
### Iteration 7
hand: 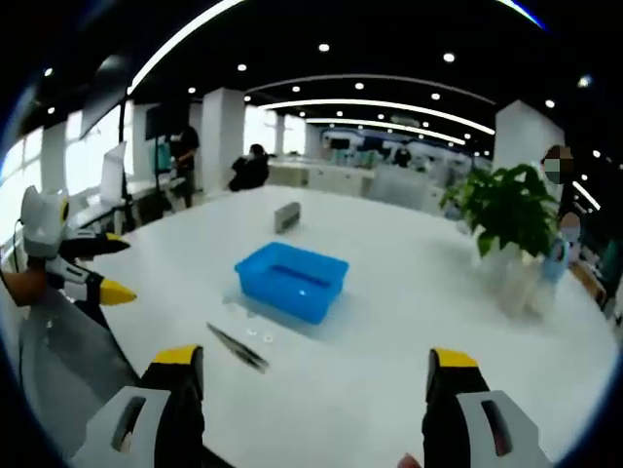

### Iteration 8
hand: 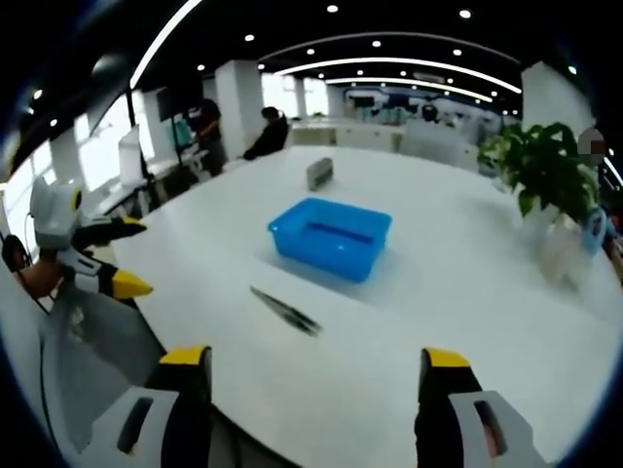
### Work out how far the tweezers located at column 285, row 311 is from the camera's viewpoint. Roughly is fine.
26 centimetres or so.

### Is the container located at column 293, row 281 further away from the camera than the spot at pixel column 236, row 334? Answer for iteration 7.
yes

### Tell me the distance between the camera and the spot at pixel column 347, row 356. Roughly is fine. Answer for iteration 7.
The camera is 25 centimetres from the spot at pixel column 347, row 356.

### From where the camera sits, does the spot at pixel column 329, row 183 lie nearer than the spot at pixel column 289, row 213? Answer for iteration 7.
no

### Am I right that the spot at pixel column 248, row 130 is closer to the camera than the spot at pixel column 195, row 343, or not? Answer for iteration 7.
no

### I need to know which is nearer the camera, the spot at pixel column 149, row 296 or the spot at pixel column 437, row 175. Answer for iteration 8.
I'd say the spot at pixel column 149, row 296.

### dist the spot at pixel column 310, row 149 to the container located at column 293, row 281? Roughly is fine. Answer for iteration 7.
About 565 centimetres.

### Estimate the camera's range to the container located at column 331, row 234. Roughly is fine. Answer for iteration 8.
It's roughly 38 centimetres from the lens.

